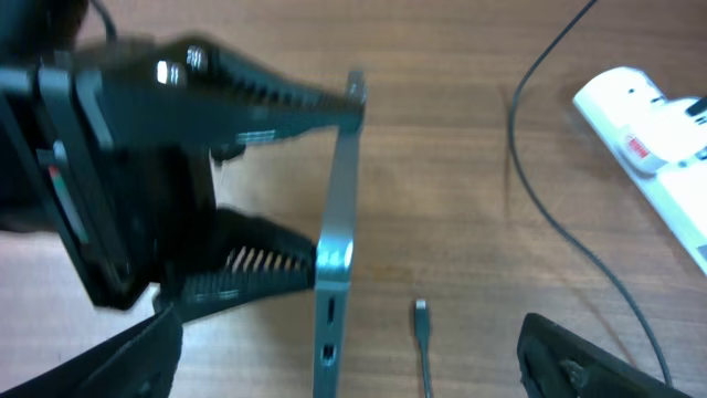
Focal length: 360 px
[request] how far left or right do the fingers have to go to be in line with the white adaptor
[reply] Right 0.252 m.
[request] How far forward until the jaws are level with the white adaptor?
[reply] Roughly 0.223 m.
